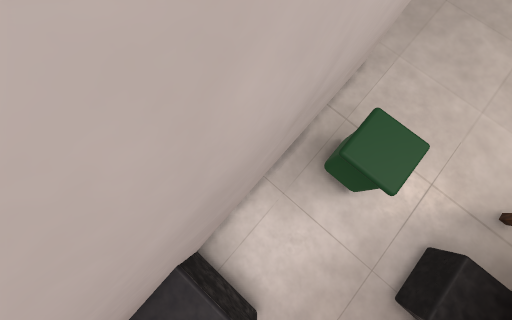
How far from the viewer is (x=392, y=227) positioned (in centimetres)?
114.9

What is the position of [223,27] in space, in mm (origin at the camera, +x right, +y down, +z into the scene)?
(-18, -73, 116)

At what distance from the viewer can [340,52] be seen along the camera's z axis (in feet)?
1.485

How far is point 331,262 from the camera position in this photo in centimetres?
110.8

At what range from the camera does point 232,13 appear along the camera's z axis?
11.4 centimetres

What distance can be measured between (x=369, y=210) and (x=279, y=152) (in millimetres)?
642

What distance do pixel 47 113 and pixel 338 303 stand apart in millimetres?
1332

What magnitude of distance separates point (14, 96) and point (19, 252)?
0.316 ft

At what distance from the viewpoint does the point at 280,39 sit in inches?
7.17

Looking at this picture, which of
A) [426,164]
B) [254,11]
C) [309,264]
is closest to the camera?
[254,11]

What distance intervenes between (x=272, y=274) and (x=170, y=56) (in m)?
1.190

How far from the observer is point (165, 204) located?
23.7 cm

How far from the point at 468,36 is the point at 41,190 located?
2.201 m

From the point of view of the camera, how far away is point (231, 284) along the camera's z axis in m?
1.082

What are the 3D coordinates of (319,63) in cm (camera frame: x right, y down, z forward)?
(11.0, -16.7, 36.5)

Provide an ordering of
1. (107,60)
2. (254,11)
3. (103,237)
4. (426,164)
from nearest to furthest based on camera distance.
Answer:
(107,60), (254,11), (103,237), (426,164)

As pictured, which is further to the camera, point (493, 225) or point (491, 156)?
point (491, 156)

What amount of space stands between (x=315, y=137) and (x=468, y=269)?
0.894 metres

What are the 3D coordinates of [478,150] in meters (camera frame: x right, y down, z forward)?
(1.319, -0.056, 1.249)

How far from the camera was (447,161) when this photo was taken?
1.233m

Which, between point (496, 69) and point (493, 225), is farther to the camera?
point (496, 69)

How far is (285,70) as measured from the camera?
248 mm

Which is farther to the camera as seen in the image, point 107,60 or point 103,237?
point 103,237
